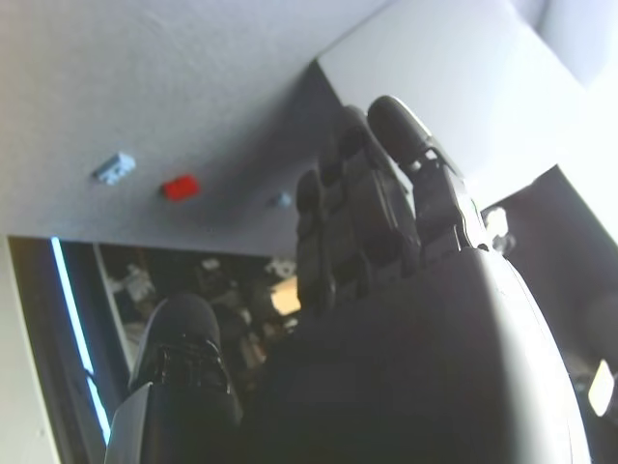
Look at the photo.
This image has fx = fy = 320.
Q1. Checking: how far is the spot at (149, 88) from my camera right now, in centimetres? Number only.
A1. 23.9

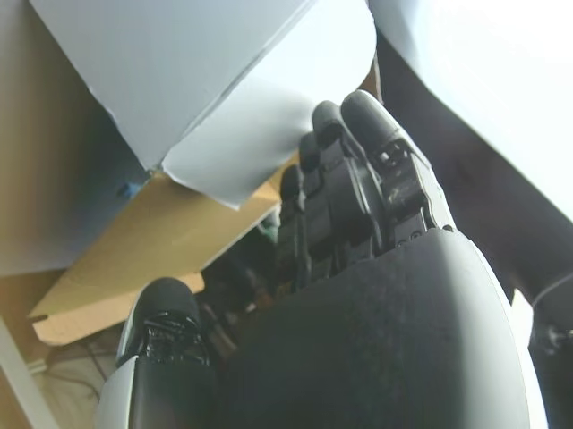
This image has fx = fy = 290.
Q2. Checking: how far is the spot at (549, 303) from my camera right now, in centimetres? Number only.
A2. 37.9

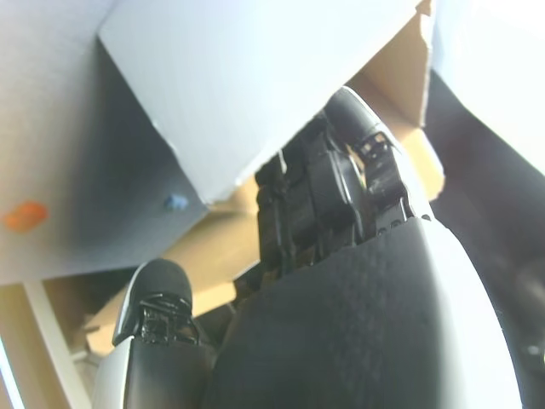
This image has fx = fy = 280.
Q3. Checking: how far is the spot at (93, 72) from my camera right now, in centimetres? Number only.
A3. 21.5

